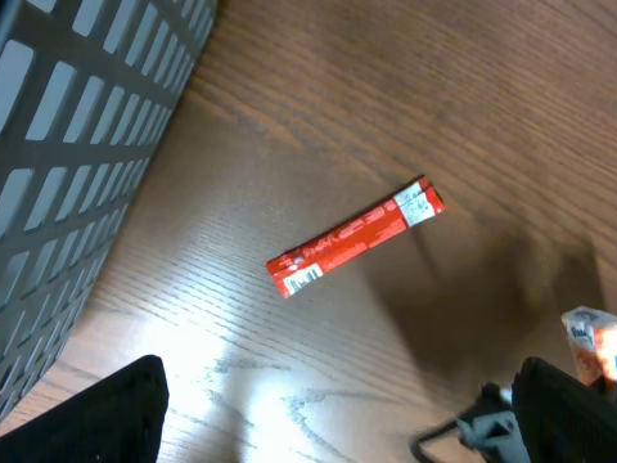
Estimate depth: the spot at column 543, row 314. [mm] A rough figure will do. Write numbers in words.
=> three hundred seventy-nine millimetres
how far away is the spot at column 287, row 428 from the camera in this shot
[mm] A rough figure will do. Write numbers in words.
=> three hundred eighty-eight millimetres
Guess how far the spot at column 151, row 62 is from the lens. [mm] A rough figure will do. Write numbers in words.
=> two hundred three millimetres
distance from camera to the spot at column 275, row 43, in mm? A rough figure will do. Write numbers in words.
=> three hundred thirty-seven millimetres
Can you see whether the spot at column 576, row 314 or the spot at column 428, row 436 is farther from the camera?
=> the spot at column 428, row 436
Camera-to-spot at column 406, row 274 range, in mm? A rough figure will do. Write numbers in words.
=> three hundred sixty-nine millimetres
